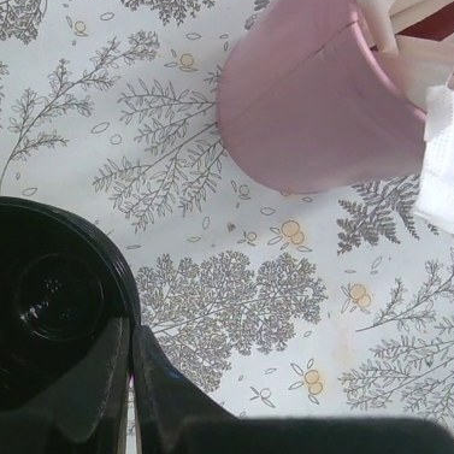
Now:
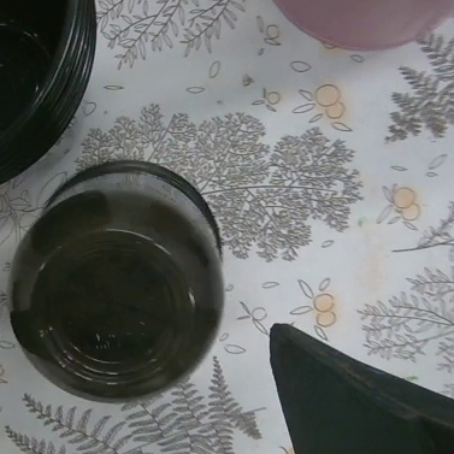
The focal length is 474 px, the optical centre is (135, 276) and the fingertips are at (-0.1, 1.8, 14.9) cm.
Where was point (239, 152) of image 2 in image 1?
[232, 279]
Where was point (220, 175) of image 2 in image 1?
[222, 297]
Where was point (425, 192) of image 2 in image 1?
[372, 285]
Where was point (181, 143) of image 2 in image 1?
[189, 279]
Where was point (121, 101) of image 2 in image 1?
[140, 256]
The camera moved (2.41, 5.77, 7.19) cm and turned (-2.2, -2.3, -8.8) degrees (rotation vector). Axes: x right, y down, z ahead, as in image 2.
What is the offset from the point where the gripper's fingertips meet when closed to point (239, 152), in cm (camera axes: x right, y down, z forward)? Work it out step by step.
Same point in image 1: (232, 279)
Lens distortion: small
Corrected for the turn = (232, 279) rotated by (2.2, 2.3, 8.8) degrees = (252, 277)
Shift in y = 277 - 152 = 125 px
Pixels from centre = 277 - 276 = 1 px
Depth = (focal length * move down - pixels from centre * move ahead) / shift = (474 * 5.77 - 1 * 7.19) / 125 = (2734.98 - 7.19) / 125 = 2727.79 / 125 = 21.8 cm
Right of the camera = (x - centre x) * depth / focal length = (239 - 135) * 21.8 / 474 = 4.8 cm
Down from the camera = (y - centre y) * depth / focal length = (152 - 276) * 21.8 / 474 = -5.7 cm
Offset = (right, down, depth) - fingertips = (4.8, -5.7, 21.8) - (-0.1, 1.8, 14.9) = (4.9, -7.5, 6.9) cm
If I closed now, would that point be between the fingertips? no
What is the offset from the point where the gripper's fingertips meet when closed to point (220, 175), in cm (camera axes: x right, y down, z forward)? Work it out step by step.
Same point in image 1: (222, 297)
Lens distortion: small
Corrected for the turn = (222, 297) rotated by (2.2, 2.3, 8.8) degrees = (239, 294)
Shift in y = 294 - 175 = 119 px
Pixels from centre = 294 - 276 = 18 px
Depth = (focal length * move down - pixels from centre * move ahead) / shift = (474 * 5.77 - 18 * 7.19) / 119 = (2734.98 - 129.42) / 119 = 2605.56 / 119 = 21.9 cm
Right of the camera = (x - centre x) * depth / focal length = (220 - 135) * 21.9 / 474 = 3.9 cm
Down from the camera = (y - centre y) * depth / focal length = (175 - 276) * 21.9 / 474 = -4.7 cm
Offset = (right, down, depth) - fingertips = (3.9, -4.7, 21.9) - (-0.1, 1.8, 14.9) = (4.0, -6.5, 7.0) cm
If I closed now, would that point be between the fingertips? no
